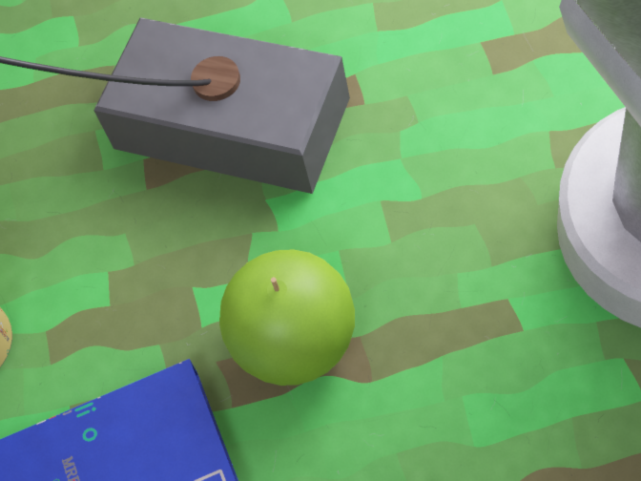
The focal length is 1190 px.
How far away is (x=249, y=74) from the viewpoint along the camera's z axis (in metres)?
0.65

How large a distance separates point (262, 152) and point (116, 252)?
10.1 centimetres

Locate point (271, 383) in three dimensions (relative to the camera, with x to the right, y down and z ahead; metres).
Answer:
(-0.024, 0.070, 0.585)

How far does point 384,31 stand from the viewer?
2.315ft

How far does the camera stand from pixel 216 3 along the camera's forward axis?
2.407ft

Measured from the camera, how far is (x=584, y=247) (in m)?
0.58

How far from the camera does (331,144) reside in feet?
2.19

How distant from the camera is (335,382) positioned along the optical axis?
60.3 cm

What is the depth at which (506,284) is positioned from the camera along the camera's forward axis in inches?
24.25

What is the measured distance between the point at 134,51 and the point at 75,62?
73mm

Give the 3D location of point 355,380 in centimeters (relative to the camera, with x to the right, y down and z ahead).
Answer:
(1.8, 7.1, 60.2)

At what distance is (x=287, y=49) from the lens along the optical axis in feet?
2.15

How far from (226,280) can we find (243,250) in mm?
20

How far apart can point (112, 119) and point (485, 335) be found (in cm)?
23.6

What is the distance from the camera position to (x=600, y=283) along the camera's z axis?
0.58 metres

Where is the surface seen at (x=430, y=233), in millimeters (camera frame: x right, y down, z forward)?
(59, -4, 636)
